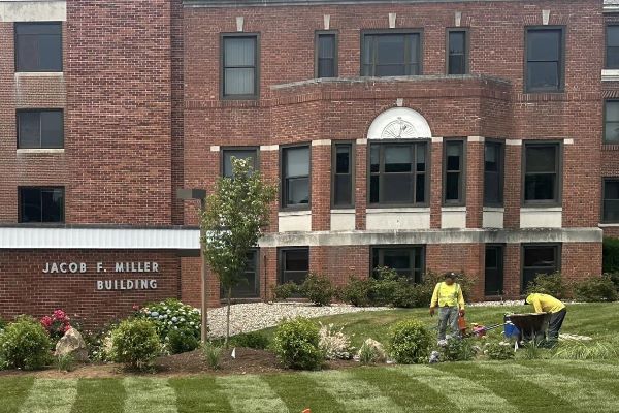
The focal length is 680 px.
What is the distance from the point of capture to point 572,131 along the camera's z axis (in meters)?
22.0

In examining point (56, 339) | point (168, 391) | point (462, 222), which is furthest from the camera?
point (462, 222)

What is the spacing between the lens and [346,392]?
9.00 metres

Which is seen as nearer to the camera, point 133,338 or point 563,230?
point 133,338

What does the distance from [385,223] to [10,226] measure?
1084 cm

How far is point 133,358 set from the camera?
425 inches

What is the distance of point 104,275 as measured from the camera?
580 inches

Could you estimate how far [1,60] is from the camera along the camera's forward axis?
23.0 m

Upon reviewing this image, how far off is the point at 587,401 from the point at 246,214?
637cm

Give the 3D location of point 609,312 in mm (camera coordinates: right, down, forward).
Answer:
(7102, 2506, 16094)

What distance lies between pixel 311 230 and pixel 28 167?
9.93 meters

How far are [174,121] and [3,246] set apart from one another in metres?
9.35

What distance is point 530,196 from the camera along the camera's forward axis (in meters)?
22.2

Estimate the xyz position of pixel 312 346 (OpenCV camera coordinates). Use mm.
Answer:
(41, 2242, 10891)

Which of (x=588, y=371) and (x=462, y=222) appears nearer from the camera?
(x=588, y=371)

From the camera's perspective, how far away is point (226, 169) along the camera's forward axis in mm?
22750

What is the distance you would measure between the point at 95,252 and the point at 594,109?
16187 millimetres

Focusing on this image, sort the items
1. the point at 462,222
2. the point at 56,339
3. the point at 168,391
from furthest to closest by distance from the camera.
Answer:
the point at 462,222
the point at 56,339
the point at 168,391

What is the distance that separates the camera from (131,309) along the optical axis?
1480 cm

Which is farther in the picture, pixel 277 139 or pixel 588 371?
pixel 277 139

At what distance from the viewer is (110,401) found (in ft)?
28.8

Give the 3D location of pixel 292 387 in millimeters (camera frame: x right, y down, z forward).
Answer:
(-235, 2495, 9359)

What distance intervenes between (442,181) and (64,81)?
12.8 m
